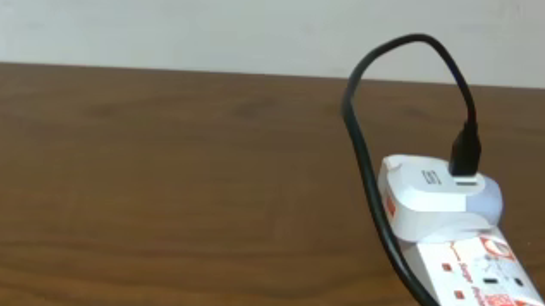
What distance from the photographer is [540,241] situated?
1.308 feet

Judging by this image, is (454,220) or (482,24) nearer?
(454,220)

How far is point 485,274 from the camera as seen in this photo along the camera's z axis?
0.32 m

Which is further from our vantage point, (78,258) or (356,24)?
(356,24)

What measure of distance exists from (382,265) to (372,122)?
0.666 ft

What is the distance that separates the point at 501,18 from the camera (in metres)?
0.60

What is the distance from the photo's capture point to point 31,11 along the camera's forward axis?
57.5cm

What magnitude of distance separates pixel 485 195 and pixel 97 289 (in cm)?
23.9

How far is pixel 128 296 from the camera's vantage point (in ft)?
1.05

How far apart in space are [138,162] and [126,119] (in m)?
0.07

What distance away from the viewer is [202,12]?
58.5 cm

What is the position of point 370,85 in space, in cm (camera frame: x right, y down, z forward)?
(10.6, -7.3, 61.0)

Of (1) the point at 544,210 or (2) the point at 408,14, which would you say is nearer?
(1) the point at 544,210

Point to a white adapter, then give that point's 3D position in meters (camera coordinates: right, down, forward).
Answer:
[437,193], at (0.098, 0.024, 0.334)

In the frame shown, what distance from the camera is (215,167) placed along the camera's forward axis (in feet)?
1.46

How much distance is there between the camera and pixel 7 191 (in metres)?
0.40

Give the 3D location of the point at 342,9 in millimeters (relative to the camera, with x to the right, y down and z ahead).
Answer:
(74, -151, 591)

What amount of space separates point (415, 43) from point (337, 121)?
0.16 m
